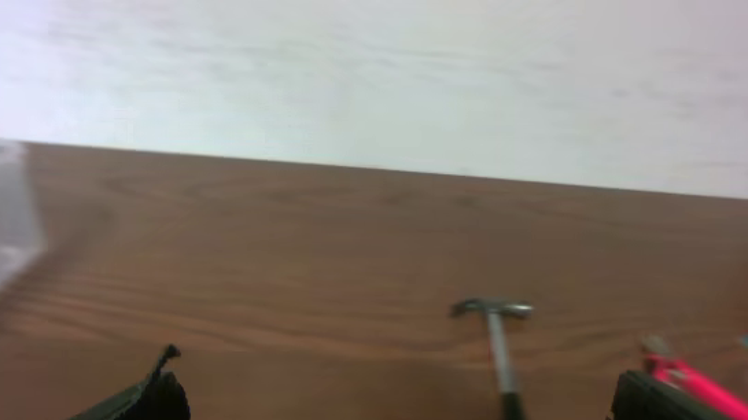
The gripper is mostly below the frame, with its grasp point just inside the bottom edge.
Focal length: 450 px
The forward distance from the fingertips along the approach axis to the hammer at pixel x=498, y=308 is 0.248 metres.
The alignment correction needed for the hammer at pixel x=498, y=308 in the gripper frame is 0.086 metres right and 0.133 metres down.
